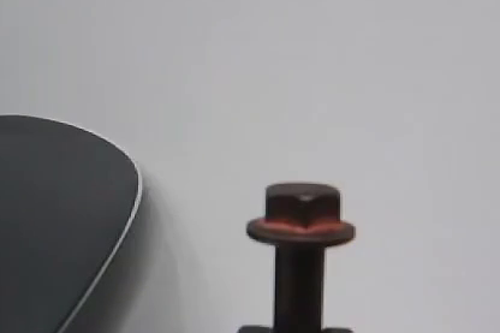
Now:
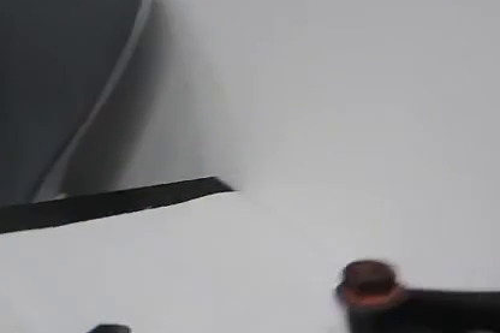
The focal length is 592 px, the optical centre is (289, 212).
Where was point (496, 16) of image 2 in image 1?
[444, 206]
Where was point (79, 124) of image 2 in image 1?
[58, 323]
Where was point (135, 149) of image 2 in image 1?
out of view
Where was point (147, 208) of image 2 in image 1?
out of view
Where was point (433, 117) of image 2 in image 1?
[400, 298]
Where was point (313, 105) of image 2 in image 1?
hidden
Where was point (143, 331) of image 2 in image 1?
out of view
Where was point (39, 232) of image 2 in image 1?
out of view
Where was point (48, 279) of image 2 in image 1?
out of view
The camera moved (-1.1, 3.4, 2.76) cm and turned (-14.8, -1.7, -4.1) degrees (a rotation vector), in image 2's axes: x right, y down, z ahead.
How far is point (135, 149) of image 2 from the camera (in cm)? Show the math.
In image 1: out of view, so can't triangulate
Depth by eye: about 95.4 cm
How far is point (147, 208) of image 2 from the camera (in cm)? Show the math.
In image 1: out of view, so can't triangulate
Depth by eye: about 71.3 cm
